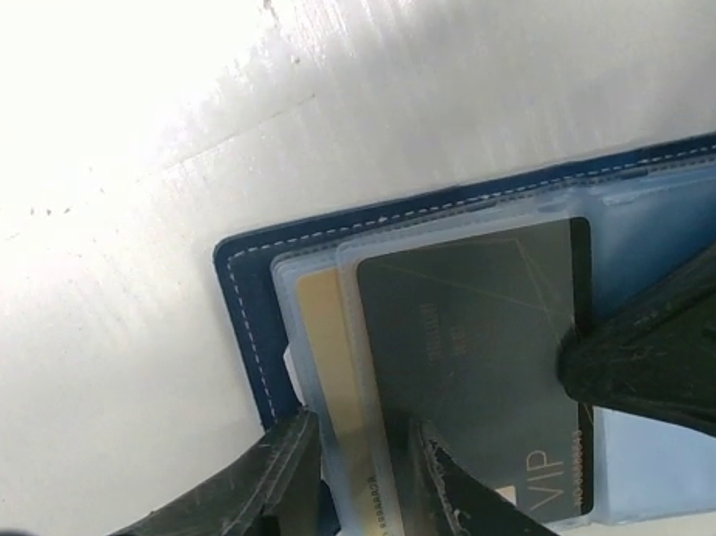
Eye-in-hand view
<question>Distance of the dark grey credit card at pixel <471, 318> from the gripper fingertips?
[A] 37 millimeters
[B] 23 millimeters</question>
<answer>A</answer>
